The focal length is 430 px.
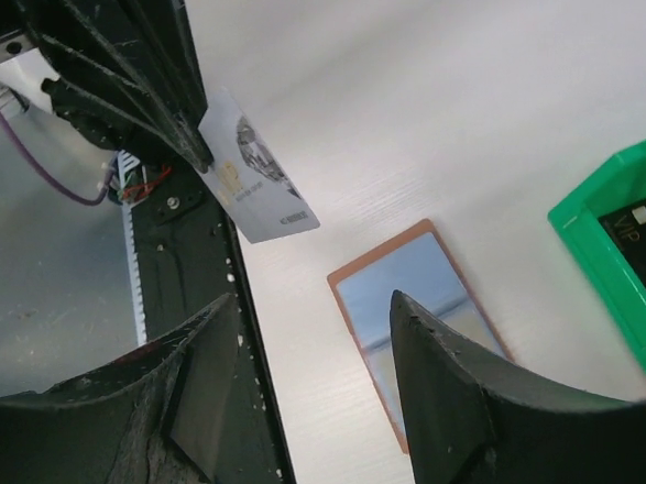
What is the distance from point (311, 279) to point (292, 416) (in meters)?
0.120

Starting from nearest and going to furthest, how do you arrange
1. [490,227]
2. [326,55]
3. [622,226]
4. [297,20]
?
[622,226], [490,227], [326,55], [297,20]

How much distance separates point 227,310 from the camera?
128 mm

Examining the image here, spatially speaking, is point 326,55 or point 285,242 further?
point 326,55

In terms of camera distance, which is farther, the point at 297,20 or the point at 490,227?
the point at 297,20

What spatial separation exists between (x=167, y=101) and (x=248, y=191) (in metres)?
0.045

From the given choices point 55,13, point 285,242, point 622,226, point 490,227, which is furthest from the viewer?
point 285,242

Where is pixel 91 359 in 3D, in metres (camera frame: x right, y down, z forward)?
(-0.256, 0.130, 0.474)

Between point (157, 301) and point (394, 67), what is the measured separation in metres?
0.347

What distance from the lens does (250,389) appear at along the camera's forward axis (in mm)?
389

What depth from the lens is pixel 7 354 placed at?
532 mm

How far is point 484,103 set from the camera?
1.263 feet

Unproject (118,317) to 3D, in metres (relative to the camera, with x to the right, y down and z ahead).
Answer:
(-0.228, 0.084, 0.478)

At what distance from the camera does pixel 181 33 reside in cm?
16.3

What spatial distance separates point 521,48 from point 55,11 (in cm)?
37.0

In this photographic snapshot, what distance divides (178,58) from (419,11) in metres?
0.367

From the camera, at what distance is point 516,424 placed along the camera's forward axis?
5.6cm

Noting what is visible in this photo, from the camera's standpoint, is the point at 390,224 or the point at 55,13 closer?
the point at 55,13

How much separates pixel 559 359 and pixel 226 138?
27.6 centimetres

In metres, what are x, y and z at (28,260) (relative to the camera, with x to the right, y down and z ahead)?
(-0.394, 0.024, 0.573)

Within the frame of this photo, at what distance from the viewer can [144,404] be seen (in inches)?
2.68

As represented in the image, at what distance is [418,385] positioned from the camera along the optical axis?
0.108 metres

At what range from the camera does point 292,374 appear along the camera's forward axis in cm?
37.9
